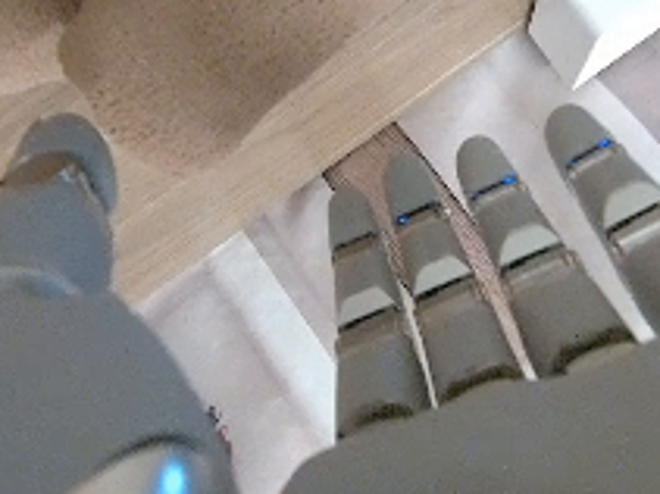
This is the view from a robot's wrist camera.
Camera distance of the spot at x=477, y=64 in inches?
Answer: Close to 15.4 in.
Looking at this photo, what's the depth of the spot at x=229, y=176 in inches?
Answer: Roughly 13.0 in from the viewpoint.
How far from the camera would you say the spot at x=639, y=117 is in inches?
Answer: 14.8 in or so.
How far does the camera sit from the spot at x=239, y=73 in inches?
Answer: Its depth is about 6.2 in.
